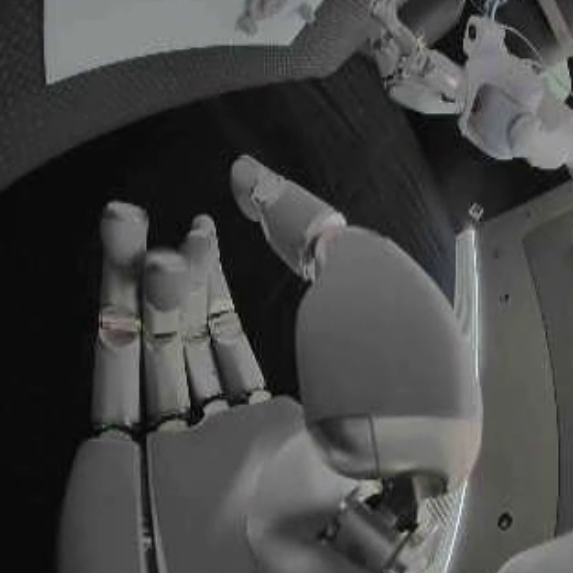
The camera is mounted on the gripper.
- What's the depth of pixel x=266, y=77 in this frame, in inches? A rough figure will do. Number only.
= 17
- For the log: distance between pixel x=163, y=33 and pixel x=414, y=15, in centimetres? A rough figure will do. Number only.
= 146
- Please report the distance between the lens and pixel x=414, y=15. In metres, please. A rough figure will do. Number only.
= 0.90
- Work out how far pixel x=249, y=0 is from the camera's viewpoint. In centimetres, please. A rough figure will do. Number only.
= 21
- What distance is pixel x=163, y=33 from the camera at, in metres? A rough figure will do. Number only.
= 0.17
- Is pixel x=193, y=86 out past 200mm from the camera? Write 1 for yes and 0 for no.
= 1
